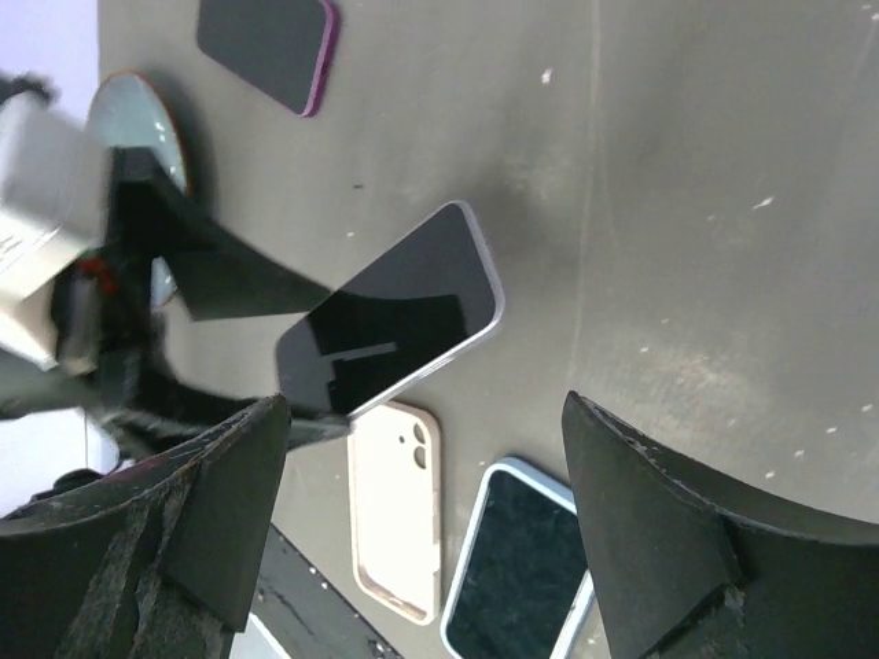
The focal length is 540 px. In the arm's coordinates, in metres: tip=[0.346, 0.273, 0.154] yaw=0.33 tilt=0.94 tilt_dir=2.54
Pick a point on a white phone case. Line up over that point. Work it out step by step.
White phone case: at (394, 438)
Going straight down, the gripper lands at: (613, 340)
Gap right in the image: about -0.144 m
Gap up in the image: about -0.085 m
Image right, in the arm's axes = (cos(yaw), sin(yaw)) = (cos(0.33), sin(0.33)) = (0.946, 0.324)
Image up, in the arm's axes = (-sin(yaw), cos(yaw)) = (-0.324, 0.946)
Move = gap right * image right + gap up * image up = -0.144 * (0.946, 0.324) + (-0.085) * (-0.324, 0.946) = (-0.109, -0.127) m
Goal = tip + move = (0.346, 0.273) + (-0.109, -0.127) = (0.237, 0.146) m
Distance to move = sqrt((-0.109)^2 + (-0.127)^2) = 0.167 m
Lined up to begin with (within 0.02 m)? 0.167 >= 0.02, so no
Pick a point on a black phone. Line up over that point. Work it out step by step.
Black phone: at (276, 44)
Going straight down, the gripper lands at: (613, 340)
Gap right in the image: about -0.235 m
Gap up in the image: about 0.176 m
Image right, in the arm's axes = (cos(yaw), sin(yaw)) = (cos(0.33), sin(0.33)) = (0.946, 0.324)
Image up, in the arm's axes = (-sin(yaw), cos(yaw)) = (-0.324, 0.946)
Move = gap right * image right + gap up * image up = -0.235 * (0.946, 0.324) + 0.176 * (-0.324, 0.946) = (-0.279, 0.090) m
Goal = tip + move = (0.346, 0.273) + (-0.279, 0.090) = (0.067, 0.363) m
Distance to move = sqrt((-0.279)^2 + 0.090^2) = 0.293 m
Lined up to begin with (within 0.02 m)? 0.293 >= 0.02, so no
